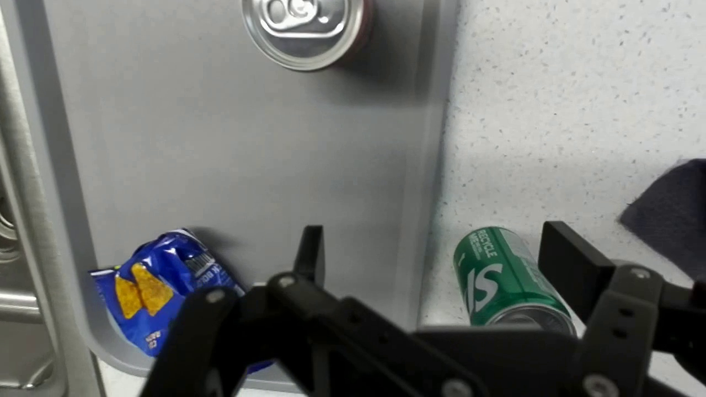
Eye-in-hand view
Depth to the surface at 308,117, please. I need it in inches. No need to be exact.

12

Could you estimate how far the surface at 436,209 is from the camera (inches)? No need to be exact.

12

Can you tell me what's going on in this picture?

A black gripper is over a speckled white counter with a green can lying on its side, a dark cloth, and a gray tray holding a blue snack bag and an upright can, beside what looks like a metal sink.

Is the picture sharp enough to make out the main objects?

Yes, it's reasonably clear.

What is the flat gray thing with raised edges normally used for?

It looks like a tray, which is normally used for holding or carrying items.

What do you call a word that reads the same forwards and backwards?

A palindrome

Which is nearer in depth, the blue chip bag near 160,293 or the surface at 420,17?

surface at 420,17

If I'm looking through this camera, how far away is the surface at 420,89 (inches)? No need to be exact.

11

